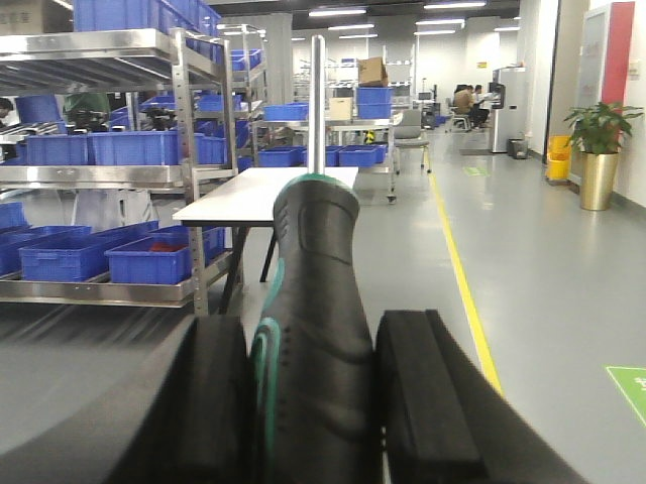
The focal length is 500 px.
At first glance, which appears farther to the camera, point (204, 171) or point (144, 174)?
point (204, 171)

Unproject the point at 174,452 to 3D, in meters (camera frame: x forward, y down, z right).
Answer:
(0.074, 0.034, -0.020)

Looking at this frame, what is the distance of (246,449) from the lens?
0.09 metres

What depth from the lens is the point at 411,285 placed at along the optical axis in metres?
2.90

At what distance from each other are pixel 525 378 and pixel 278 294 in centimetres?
216.7

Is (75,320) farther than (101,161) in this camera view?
Yes

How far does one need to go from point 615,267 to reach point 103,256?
2.96 metres

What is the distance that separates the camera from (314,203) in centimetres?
13.6

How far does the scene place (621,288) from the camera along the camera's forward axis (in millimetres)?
2818

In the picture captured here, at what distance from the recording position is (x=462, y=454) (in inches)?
2.61

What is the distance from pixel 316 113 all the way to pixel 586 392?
206.2 centimetres

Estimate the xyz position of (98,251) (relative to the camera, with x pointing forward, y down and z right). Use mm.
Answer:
(2345, 143, -997)

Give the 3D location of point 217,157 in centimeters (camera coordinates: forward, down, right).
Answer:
(259.4, -33.0, -48.9)

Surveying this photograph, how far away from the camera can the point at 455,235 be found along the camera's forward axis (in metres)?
3.80

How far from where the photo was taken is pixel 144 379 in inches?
3.21

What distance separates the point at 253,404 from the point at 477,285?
298.2 cm

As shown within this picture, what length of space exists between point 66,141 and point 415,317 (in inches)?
96.92

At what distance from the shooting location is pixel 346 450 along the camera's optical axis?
0.271 ft

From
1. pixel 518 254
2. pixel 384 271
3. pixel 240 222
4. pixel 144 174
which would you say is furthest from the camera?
pixel 518 254

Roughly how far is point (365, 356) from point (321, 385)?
0.01 m

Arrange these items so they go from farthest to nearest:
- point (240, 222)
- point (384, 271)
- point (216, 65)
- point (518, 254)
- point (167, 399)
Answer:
point (518, 254), point (384, 271), point (216, 65), point (240, 222), point (167, 399)

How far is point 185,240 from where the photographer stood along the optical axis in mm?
2577
